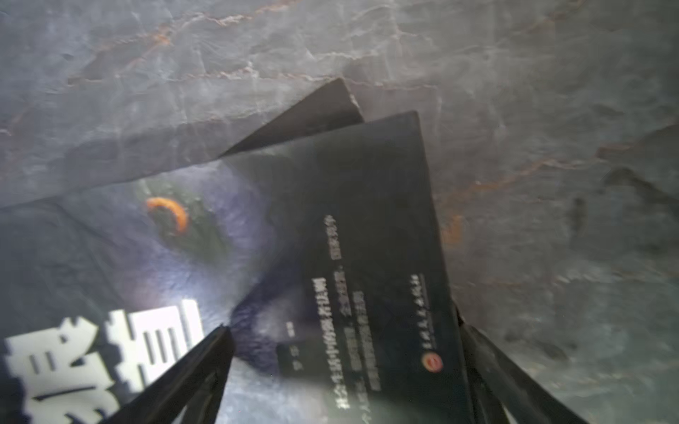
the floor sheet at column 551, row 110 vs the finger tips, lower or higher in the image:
Higher
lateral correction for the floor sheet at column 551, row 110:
Right
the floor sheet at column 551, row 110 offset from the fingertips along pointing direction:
0.046 metres
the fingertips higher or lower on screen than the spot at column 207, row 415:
Higher
